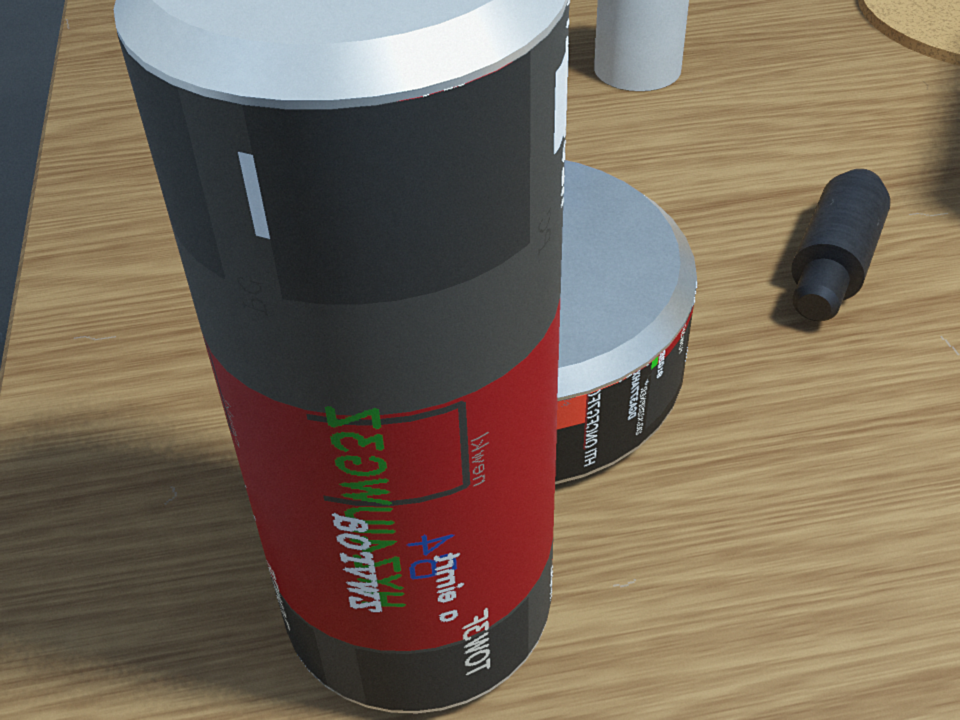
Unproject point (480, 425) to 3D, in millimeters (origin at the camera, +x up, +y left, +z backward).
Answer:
(-9, 0, -149)

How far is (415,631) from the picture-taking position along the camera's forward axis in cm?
17.8

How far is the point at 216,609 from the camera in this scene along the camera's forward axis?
0.219 m

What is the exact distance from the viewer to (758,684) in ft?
0.668

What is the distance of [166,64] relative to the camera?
0.373ft

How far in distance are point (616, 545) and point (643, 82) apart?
0.593ft

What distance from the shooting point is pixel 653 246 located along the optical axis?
24.2cm

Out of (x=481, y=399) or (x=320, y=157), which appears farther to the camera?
(x=481, y=399)

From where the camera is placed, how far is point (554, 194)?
5.42 inches

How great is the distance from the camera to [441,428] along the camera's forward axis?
14.6cm

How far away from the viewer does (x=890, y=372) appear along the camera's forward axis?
26.1 cm

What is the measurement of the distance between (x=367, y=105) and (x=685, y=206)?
213 millimetres

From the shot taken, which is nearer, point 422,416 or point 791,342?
point 422,416

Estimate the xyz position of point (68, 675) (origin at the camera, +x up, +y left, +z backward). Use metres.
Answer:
(-0.061, 0.079, -0.209)

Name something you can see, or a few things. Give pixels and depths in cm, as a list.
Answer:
- plug (839,243): 26.8 cm

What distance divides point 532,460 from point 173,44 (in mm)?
82

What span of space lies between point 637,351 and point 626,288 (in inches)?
0.69

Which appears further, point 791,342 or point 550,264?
point 791,342
